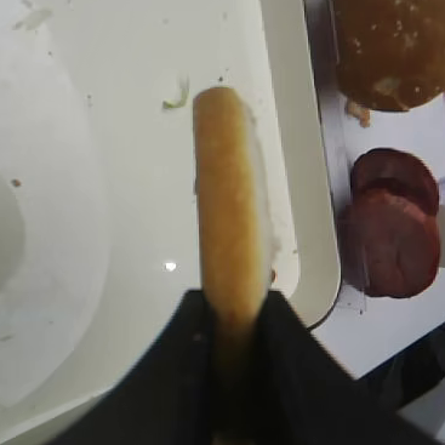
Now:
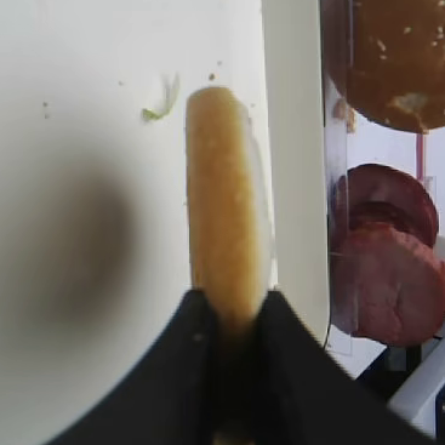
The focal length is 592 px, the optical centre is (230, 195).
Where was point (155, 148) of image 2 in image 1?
[175, 129]
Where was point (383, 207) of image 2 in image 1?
[388, 181]
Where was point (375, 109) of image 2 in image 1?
[362, 96]
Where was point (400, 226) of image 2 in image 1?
[397, 192]
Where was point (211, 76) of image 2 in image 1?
[220, 79]
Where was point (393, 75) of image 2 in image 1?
[369, 65]
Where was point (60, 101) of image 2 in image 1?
[99, 93]
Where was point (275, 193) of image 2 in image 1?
[288, 171]
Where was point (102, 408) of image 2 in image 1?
on the gripper
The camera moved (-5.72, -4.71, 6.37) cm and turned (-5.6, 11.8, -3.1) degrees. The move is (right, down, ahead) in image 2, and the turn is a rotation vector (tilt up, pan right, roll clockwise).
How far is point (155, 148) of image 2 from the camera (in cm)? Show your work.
Match in image 1: (175, 129)
Lens distortion: small
With the camera's turn undone = (175, 129) rotated by (5.6, -11.8, 3.1) degrees = (51, 59)
Parallax in x = 51 - 155 = -104 px
Pixels from centre = 51 - 230 = -179 px
Depth = (focal length × move right - pixels from centre × move ahead) / parallax = (592 × (-5.72) - (-179) × 6.37) / (-104) = (-3386.24 - (-1140.23)) / (-104) = -2246.01 / (-104) = 21.6 cm
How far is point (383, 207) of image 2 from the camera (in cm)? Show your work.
Match in image 1: (388, 181)
Lens distortion: small
With the camera's turn undone = (388, 181) rotated by (5.6, -11.8, 3.1) degrees = (265, 129)
Parallax in x = 265 - 383 = -118 px
Pixels from centre = 265 - 230 = 35 px
Depth = (focal length × move right - pixels from centre × move ahead) / parallax = (592 × (-5.72) - 35 × 6.37) / (-118) = (-3386.24 - 222.95) / (-118) = -3609.19 / (-118) = 30.6 cm
